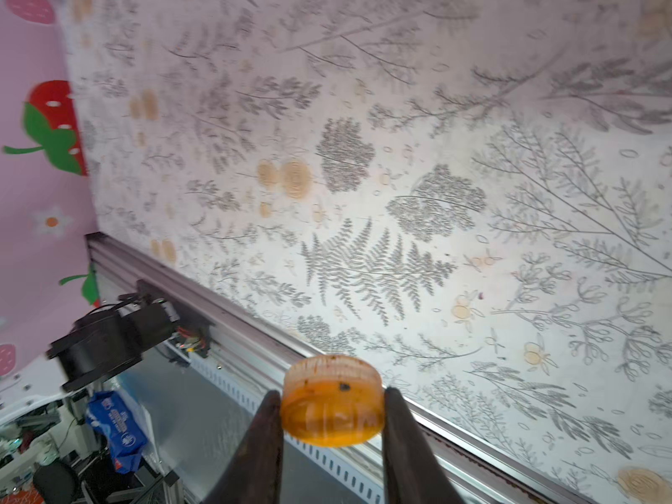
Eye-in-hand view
depth reading for point <649, 290>:
17.9 cm
point <226, 73> camera range:
30.1 cm
depth at point <172, 157>:
38.7 cm
point <634, 188> depth estimate:
17.0 cm
estimated depth of point <564, 429>:
22.4 cm
point <456, 256>–point <471, 148> distance:
7.8 cm
viewer distance to point <471, 148>:
20.5 cm
point <456, 256> camera depth:
23.0 cm
